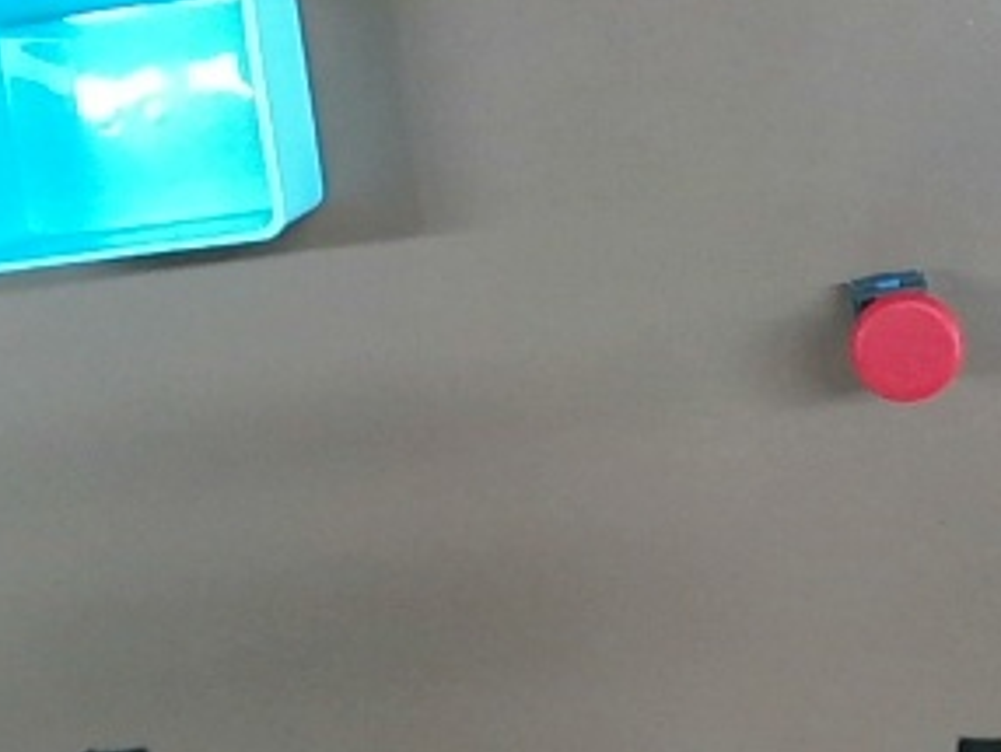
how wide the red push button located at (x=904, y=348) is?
For the red push button located at (x=904, y=348), the width is 0.037 m.
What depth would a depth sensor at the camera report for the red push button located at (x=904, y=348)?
The range from the camera to the red push button located at (x=904, y=348) is 0.469 m.
